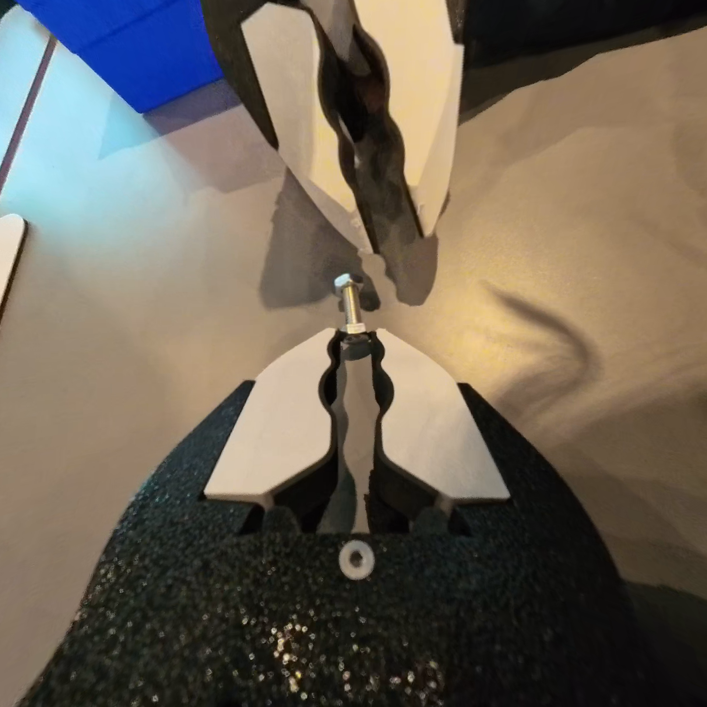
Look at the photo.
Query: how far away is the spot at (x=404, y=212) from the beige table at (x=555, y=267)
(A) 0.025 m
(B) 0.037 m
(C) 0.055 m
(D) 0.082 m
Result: D
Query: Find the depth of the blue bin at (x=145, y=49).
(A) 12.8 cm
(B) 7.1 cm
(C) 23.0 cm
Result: C
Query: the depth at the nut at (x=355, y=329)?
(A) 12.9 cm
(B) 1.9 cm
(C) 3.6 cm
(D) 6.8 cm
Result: A
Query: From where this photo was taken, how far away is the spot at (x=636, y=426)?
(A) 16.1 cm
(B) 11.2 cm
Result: B
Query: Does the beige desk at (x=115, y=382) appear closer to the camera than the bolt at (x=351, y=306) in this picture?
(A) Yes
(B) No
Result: B
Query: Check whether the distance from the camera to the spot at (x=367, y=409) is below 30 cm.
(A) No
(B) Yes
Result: B
